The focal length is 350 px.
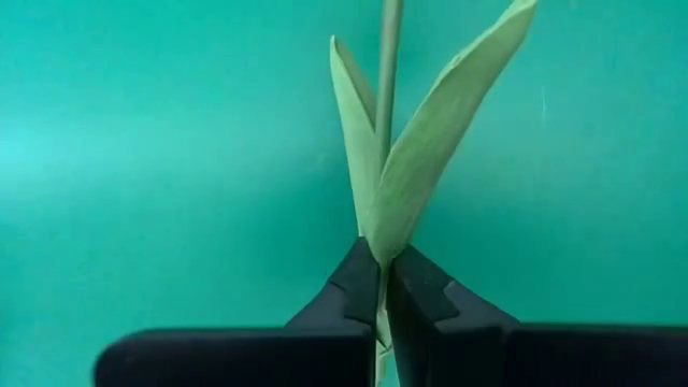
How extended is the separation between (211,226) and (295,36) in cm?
8.1

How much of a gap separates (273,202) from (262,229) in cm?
1.2

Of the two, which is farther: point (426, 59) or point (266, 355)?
point (426, 59)

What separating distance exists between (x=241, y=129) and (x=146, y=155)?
0.04 meters

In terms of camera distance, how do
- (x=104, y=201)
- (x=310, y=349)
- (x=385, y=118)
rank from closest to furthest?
(x=310, y=349)
(x=385, y=118)
(x=104, y=201)

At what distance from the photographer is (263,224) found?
0.14 m

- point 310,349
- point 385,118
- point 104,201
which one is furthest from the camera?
point 104,201

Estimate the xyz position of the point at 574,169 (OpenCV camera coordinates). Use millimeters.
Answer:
(84, -8, 126)

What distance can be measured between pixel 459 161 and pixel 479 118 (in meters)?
0.02

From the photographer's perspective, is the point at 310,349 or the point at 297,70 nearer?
the point at 310,349

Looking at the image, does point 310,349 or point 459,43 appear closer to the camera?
point 310,349

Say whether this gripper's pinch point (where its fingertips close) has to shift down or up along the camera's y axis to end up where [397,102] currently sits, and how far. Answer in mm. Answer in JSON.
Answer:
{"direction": "up", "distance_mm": 51}

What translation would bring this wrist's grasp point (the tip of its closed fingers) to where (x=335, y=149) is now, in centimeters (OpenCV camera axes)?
(-1.3, -3.4, 2.4)

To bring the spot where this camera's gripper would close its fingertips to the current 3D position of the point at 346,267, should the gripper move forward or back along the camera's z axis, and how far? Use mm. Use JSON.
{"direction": "back", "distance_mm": 29}

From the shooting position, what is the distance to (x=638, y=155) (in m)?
0.12

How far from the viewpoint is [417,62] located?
0.13 m

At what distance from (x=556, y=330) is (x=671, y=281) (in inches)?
5.30

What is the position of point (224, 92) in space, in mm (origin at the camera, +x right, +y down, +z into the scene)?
(-46, -39, 137)

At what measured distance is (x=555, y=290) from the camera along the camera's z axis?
0.13m

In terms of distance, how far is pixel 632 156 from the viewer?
12.4 cm

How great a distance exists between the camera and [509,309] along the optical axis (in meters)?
0.13

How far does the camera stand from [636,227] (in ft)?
0.41

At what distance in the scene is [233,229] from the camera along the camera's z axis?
0.459ft

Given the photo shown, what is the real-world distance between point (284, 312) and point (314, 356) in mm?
112

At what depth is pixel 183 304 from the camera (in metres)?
0.14

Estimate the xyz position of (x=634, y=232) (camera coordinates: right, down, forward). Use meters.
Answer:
(0.106, 0.015, 0.126)

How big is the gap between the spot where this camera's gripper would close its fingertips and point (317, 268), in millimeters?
36
